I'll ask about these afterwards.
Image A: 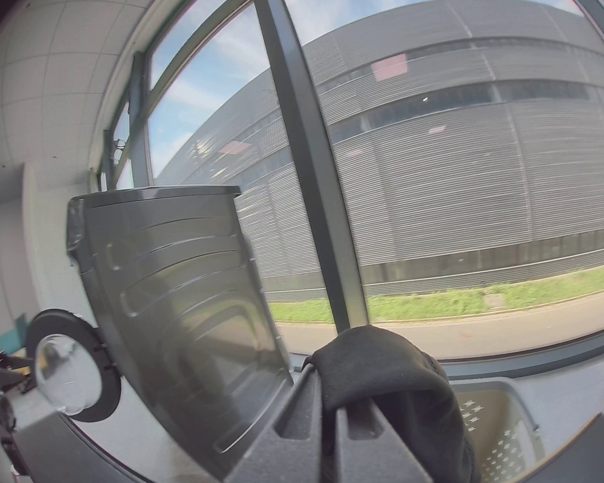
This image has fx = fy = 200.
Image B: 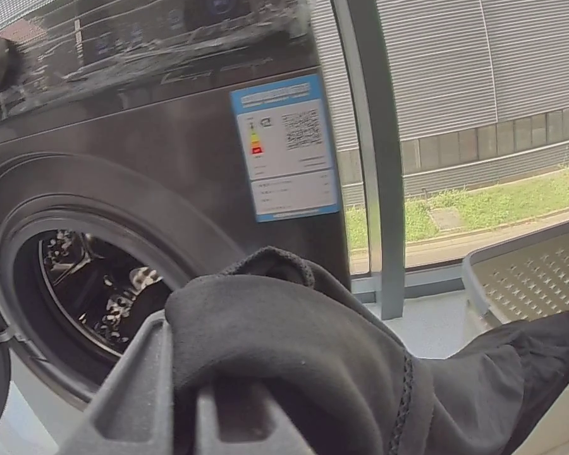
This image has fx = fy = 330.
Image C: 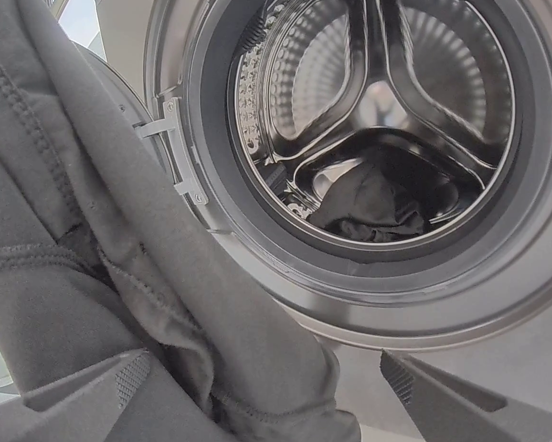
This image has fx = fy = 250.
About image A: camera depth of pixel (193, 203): 42.0 centimeters
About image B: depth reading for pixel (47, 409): 50.5 centimeters
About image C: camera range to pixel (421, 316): 21.0 centimeters
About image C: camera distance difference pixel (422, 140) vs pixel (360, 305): 14.7 centimeters
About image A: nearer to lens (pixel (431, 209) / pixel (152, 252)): pixel (152, 252)
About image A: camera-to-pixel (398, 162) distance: 54.5 centimeters
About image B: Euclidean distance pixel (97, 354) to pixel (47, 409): 20.1 centimeters
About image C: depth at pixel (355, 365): 27.6 centimeters
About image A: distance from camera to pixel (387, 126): 54.1 centimeters
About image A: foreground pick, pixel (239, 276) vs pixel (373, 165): pixel (239, 276)
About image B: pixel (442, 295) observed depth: 103.2 centimeters
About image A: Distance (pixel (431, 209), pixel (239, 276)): 57.8 centimeters
